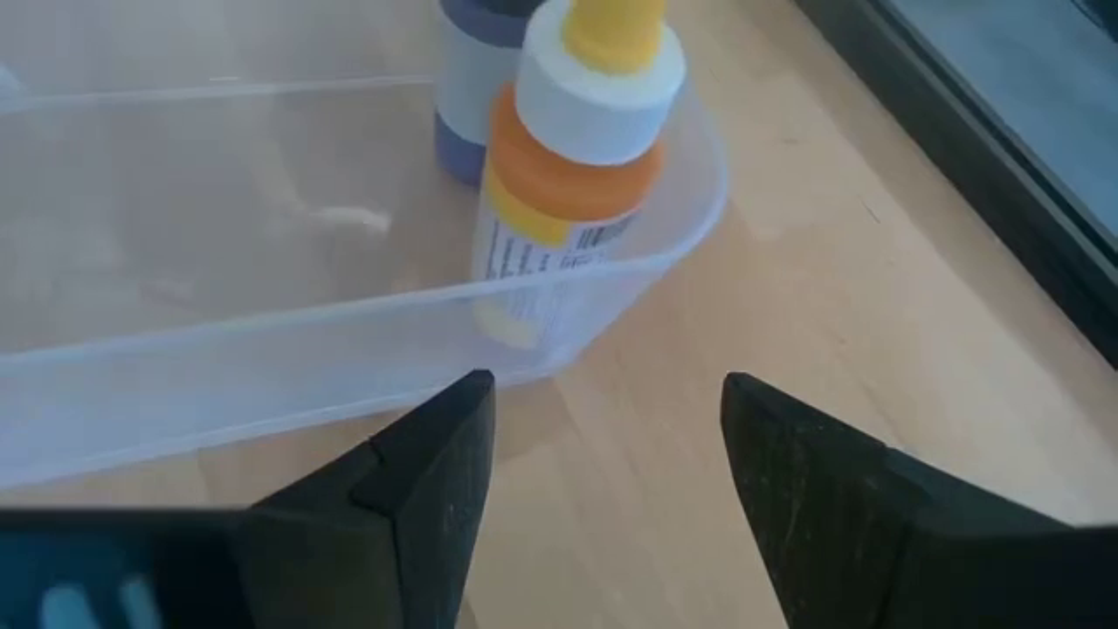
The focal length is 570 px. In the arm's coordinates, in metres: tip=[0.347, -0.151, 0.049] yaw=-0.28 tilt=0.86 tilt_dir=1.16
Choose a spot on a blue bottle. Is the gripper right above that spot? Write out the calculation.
Blue bottle: pixel (474, 88)
Where the gripper would land: (563, 477)
Offset right in the picture ≈ -0.033 m
Offset up in the picture ≈ 0.101 m
Picture right, in the arm's axes = (cos(yaw), sin(yaw)) = (cos(-0.28), sin(-0.28)) = (0.961, -0.276)
Picture up, in the arm's axes = (-sin(yaw), cos(yaw)) = (0.276, 0.961)
Move = offset right * picture right + offset up * picture up = -0.033 * (0.961, -0.276) + 0.101 * (0.276, 0.961) = (-0.004, 0.106) m
Goal = tip + move = (0.347, -0.151) + (-0.004, 0.106) = (0.343, -0.045) m
Distance to move = sqrt((-0.004)^2 + 0.106^2) = 0.106 m
Lined up (within 0.02 m)? 0.106 >= 0.02, so no
